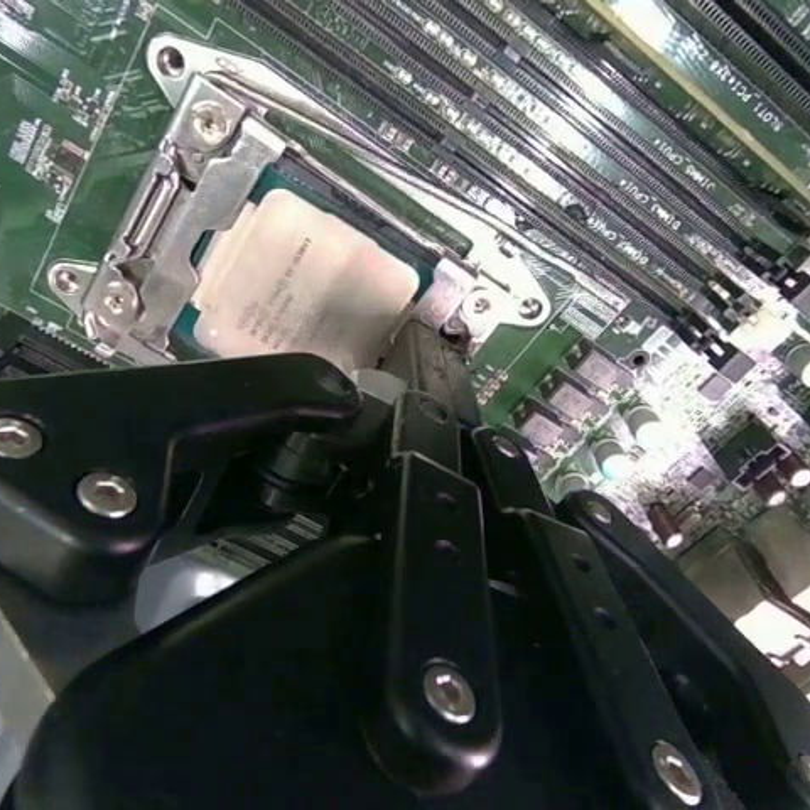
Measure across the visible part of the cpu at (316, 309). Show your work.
Real size ≈ 4.4 cm
Opposite edges: (212, 248), (382, 348)
Apparent size = √((382 - 212)² + (348 - 248)²) = 197 px
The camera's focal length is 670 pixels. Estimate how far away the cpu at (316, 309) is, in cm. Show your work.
Distance from the camera = focal length · real size / apparent size = 670 · 4.4 / 197 = 15.0 cm
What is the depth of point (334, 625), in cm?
7.3
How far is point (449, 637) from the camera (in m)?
0.070
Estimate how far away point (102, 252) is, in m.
0.155
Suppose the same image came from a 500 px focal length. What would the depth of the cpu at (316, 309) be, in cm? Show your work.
Distance from the camera = focal length · real size / apparent size = 500 · 4.4 / 197 = 11.2 cm
